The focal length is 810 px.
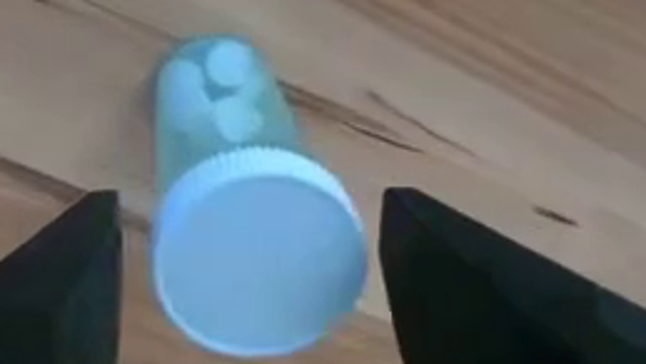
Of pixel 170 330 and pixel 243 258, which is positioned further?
pixel 170 330

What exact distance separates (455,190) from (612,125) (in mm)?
35

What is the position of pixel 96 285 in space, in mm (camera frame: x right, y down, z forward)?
(-24, 11, 83)

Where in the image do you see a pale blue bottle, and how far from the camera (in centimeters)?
[243,213], 9.5 centimeters

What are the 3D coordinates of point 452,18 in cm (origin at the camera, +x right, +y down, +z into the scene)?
(2.5, -3.2, 16.0)

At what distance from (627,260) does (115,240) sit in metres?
0.136

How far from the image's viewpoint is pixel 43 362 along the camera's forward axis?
6.5 cm

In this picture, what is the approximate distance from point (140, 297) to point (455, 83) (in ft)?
0.259

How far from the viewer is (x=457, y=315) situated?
0.289 feet

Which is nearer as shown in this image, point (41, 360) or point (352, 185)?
point (41, 360)

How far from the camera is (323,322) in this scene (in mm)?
103

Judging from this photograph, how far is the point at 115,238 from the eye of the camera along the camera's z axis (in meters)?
0.092

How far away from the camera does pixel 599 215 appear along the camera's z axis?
0.613 ft

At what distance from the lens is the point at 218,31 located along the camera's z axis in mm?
150

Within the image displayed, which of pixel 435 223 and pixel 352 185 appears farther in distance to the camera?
pixel 352 185

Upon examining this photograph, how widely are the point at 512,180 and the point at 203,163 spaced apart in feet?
0.319

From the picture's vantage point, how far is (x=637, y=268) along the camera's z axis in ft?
0.640

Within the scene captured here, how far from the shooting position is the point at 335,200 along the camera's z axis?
0.097 metres
